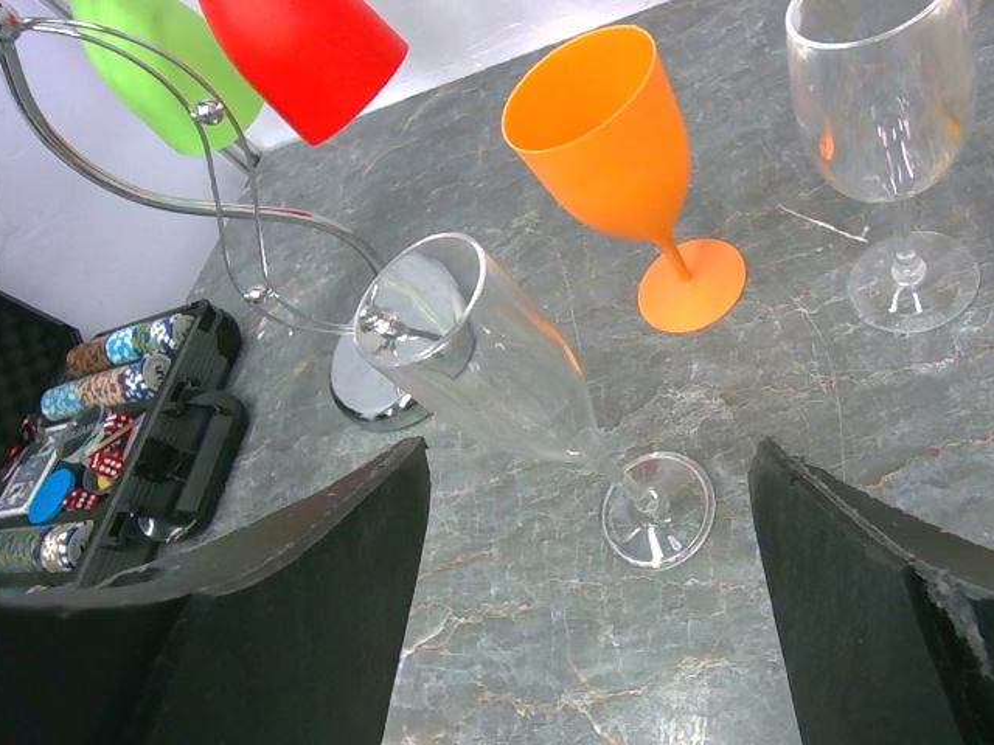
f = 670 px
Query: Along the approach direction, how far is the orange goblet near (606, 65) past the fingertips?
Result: 26.3 centimetres in the pointing direction.
